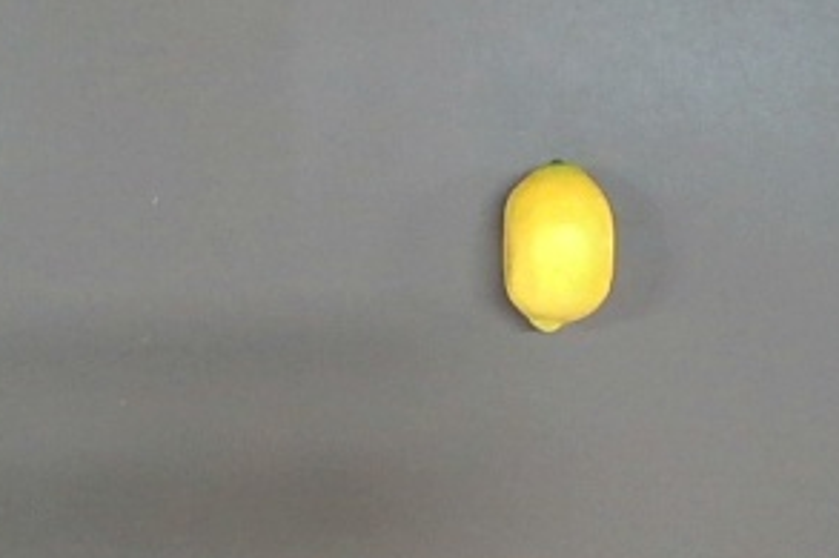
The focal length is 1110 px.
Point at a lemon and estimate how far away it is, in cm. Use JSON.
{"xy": [559, 216], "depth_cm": 57.9}
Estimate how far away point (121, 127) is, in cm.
63.1
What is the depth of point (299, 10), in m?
0.62
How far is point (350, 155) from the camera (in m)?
0.63
